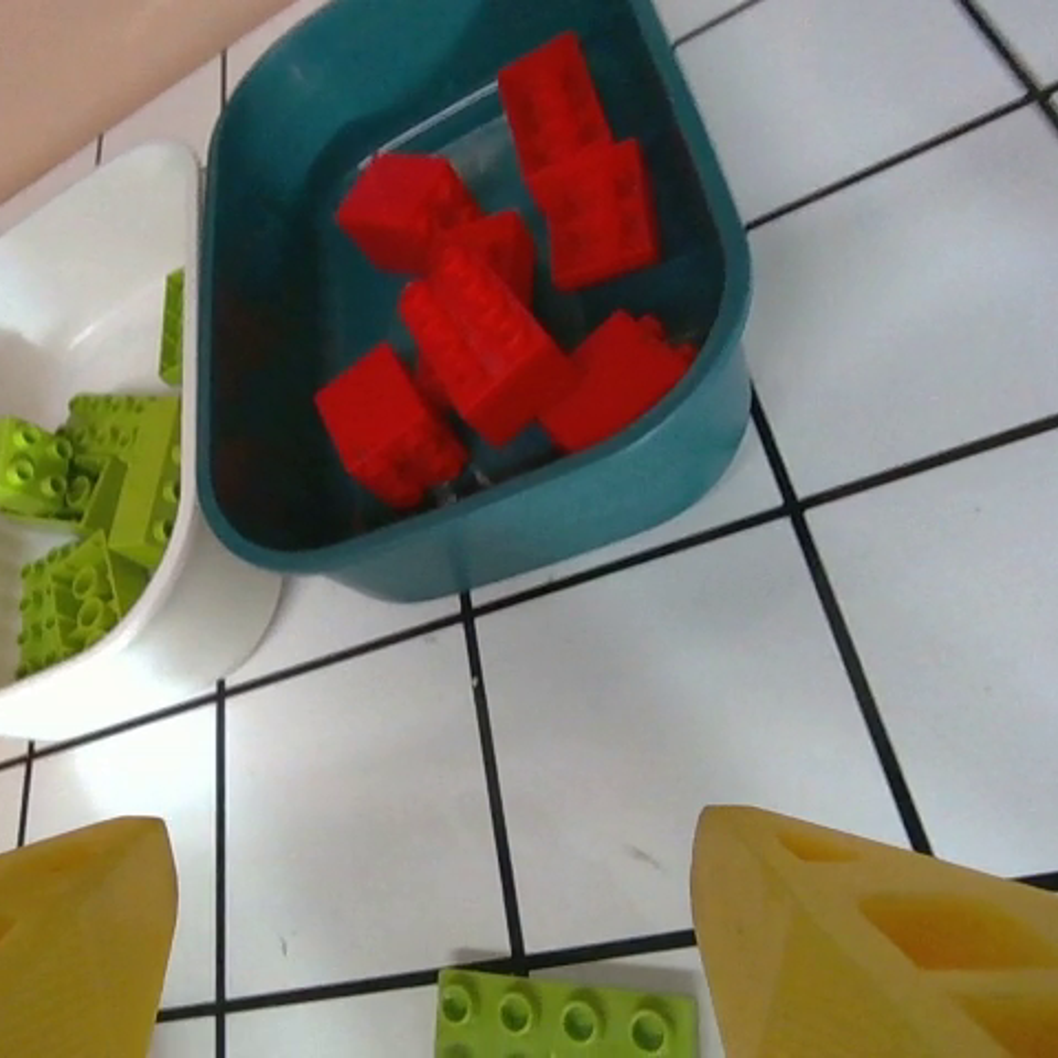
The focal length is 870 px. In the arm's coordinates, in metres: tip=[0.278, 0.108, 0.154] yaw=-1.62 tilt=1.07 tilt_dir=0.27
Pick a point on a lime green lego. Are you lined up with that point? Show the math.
Lime green lego: at (494, 1015)
Spot straight below the gripper: (736, 948)
Offset right in the image ≈ -0.056 m
Offset up in the image ≈ -0.013 m
Image right, in the arm's axes = (cos(yaw), sin(yaw)) = (cos(-1.62), sin(-1.62)) = (-0.049, -0.999)
Image up, in the arm's axes = (-sin(yaw), cos(yaw)) = (0.999, -0.049)
Move = offset right * image right + offset up * image up = -0.056 * (-0.049, -0.999) + (-0.013) * (0.999, -0.049) = (-0.010, 0.057) m
Goal = tip + move = (0.278, 0.108) + (-0.010, 0.057) = (0.268, 0.165) m
Distance to move = sqrt((-0.010)^2 + 0.057^2) = 0.058 m
Lined up (within 0.02 m)? 0.058 >= 0.02, so no
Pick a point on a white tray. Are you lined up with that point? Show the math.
White tray: at (49, 320)
Spot straight below the gripper: (736, 948)
Offset right in the image ≈ -0.270 m
Offset up in the image ≈ 0.294 m
Image right, in the arm's axes = (cos(yaw), sin(yaw)) = (cos(-1.62), sin(-1.62)) = (-0.049, -0.999)
Image up, in the arm's axes = (-sin(yaw), cos(yaw)) = (0.999, -0.049)
Move = offset right * image right + offset up * image up = -0.270 * (-0.049, -0.999) + 0.294 * (0.999, -0.049) = (0.307, 0.255) m
Goal = tip + move = (0.278, 0.108) + (0.307, 0.255) = (0.585, 0.363) m
Distance to move = sqrt(0.307^2 + 0.255^2) = 0.399 m
Lined up (within 0.02 m)? 0.399 >= 0.02, so no
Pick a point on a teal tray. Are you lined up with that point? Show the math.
Teal tray: at (373, 76)
Spot straight below the gripper: (736, 948)
Offset right in the image ≈ -0.072 m
Offset up in the image ≈ 0.325 m
Image right, in the arm's axes = (cos(yaw), sin(yaw)) = (cos(-1.62), sin(-1.62)) = (-0.049, -0.999)
Image up, in the arm's axes = (-sin(yaw), cos(yaw)) = (0.999, -0.049)
Move = offset right * image right + offset up * image up = -0.072 * (-0.049, -0.999) + 0.325 * (0.999, -0.049) = (0.328, 0.056) m
Goal = tip + move = (0.278, 0.108) + (0.328, 0.056) = (0.606, 0.164) m
Distance to move = sqrt(0.328^2 + 0.056^2) = 0.333 m
Lined up (within 0.02 m)? 0.333 >= 0.02, so no
